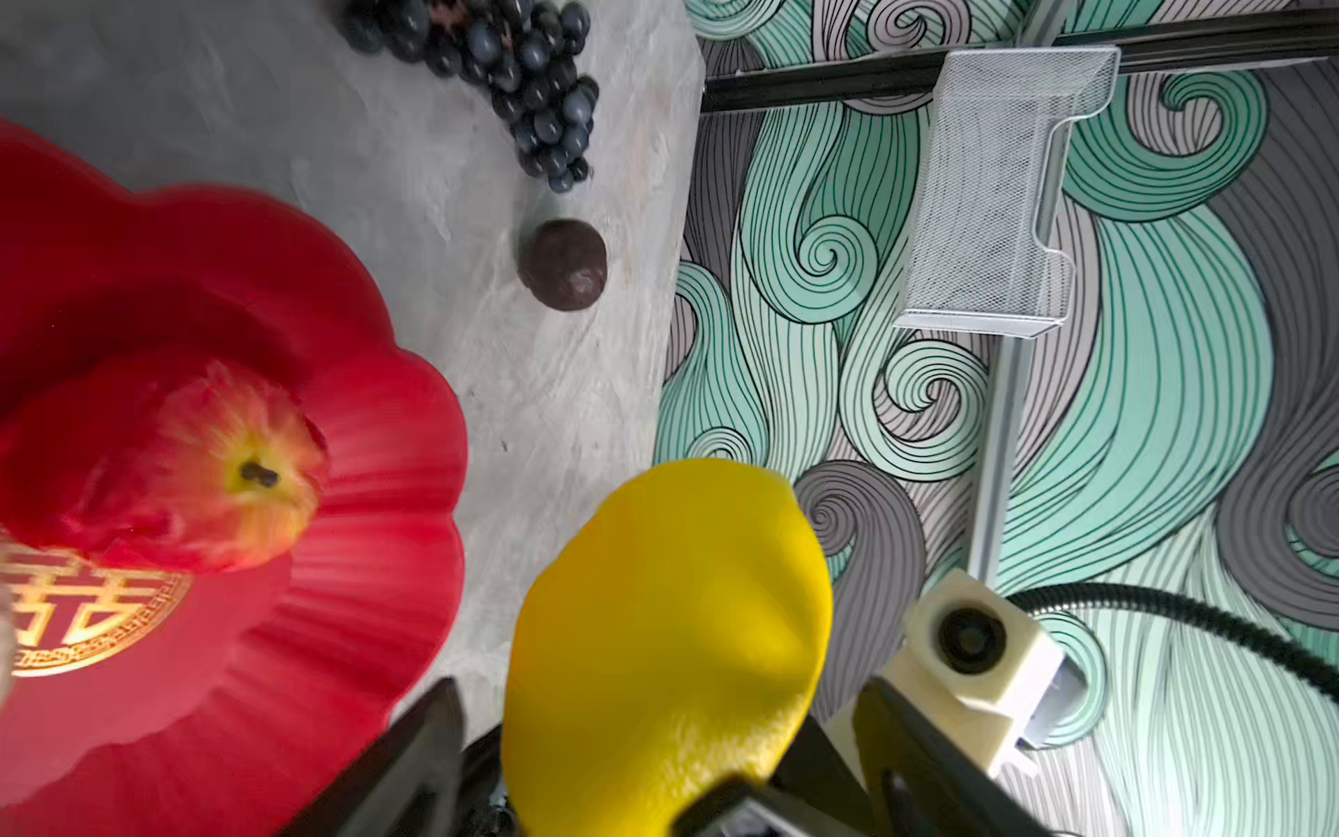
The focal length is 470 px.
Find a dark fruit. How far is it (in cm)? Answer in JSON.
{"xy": [565, 257], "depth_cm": 32.0}
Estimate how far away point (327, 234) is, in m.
0.17
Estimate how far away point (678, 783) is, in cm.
8.4
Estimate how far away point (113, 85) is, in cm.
15.3
